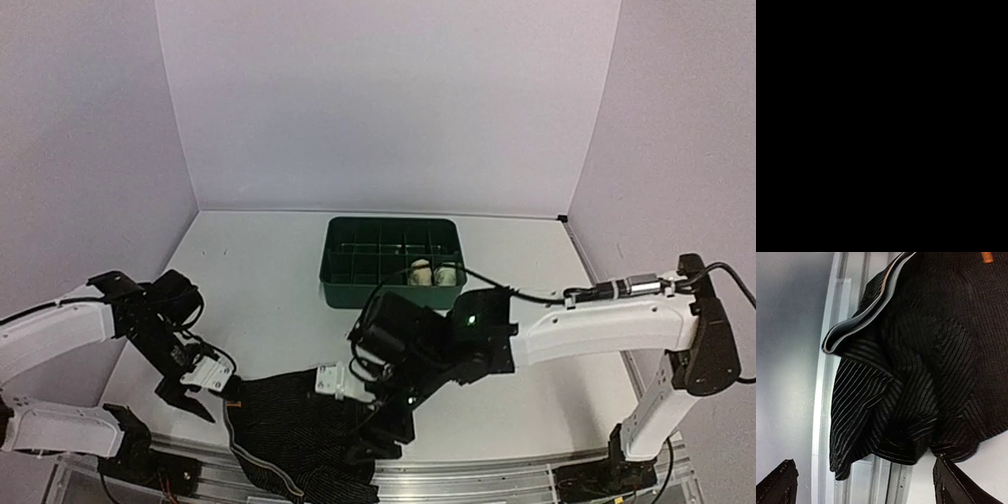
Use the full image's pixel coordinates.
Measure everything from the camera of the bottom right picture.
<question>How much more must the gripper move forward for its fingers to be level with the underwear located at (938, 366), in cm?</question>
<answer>11.6 centimeters.</answer>
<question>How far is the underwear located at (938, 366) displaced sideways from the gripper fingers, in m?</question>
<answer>Right: 0.078 meters.</answer>
